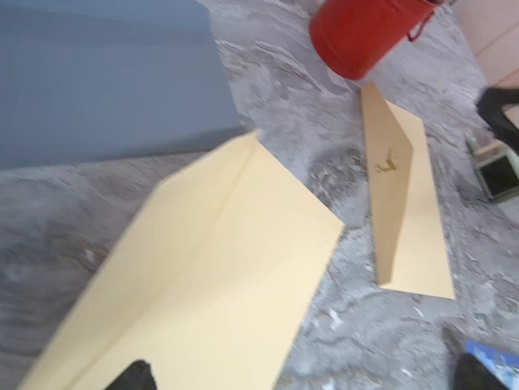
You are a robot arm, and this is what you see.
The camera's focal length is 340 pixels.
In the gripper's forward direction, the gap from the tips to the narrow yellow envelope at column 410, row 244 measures 221 mm.
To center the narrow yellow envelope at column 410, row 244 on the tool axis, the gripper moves 108 mm to the right and 127 mm down.
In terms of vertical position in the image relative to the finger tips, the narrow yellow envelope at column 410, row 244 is further up.
